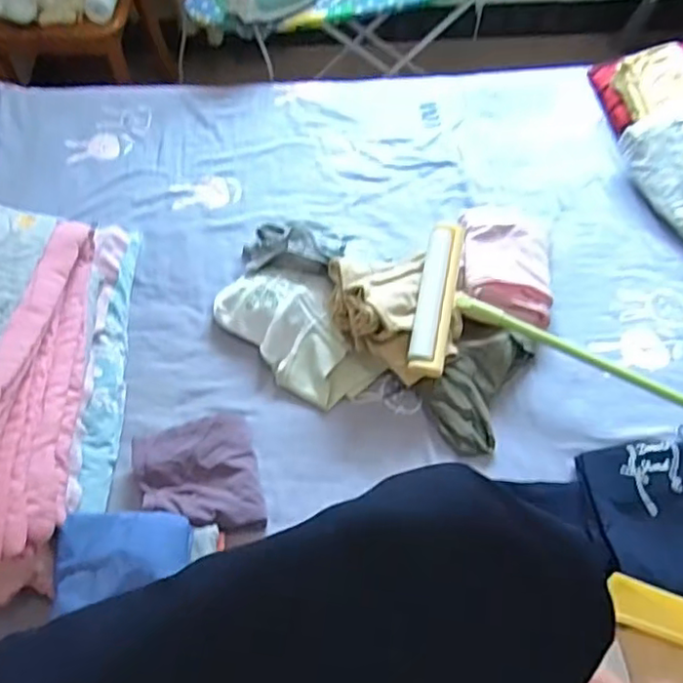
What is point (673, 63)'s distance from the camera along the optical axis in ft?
4.385

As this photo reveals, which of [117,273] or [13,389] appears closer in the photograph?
[13,389]

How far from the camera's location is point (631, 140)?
4.216 ft

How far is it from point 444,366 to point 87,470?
0.602m

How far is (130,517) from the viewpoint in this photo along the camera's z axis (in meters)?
0.856

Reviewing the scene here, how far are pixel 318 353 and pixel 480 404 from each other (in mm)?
286

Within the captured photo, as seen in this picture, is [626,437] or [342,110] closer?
[626,437]

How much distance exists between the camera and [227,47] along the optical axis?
2.077 m

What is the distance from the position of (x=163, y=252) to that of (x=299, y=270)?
317 millimetres

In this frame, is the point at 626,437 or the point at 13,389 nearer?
the point at 13,389

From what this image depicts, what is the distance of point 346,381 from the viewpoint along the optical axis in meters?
1.076

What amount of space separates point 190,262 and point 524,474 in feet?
2.435

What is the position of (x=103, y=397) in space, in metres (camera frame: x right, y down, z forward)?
(-0.409, 0.097, 1.038)

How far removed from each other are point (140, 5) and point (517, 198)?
4.425ft

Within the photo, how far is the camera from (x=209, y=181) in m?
1.346

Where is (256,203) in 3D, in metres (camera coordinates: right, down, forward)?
(-0.181, -0.285, 1.322)

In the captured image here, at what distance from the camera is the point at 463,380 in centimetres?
103.8

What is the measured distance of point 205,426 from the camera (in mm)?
997

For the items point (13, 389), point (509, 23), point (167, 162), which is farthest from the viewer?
point (509, 23)

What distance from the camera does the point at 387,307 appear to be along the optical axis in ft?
3.347

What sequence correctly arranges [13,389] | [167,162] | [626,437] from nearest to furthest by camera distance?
[13,389], [626,437], [167,162]

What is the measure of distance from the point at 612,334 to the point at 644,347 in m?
0.057

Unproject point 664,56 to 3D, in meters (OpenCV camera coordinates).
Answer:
(0.648, -0.569, 1.352)
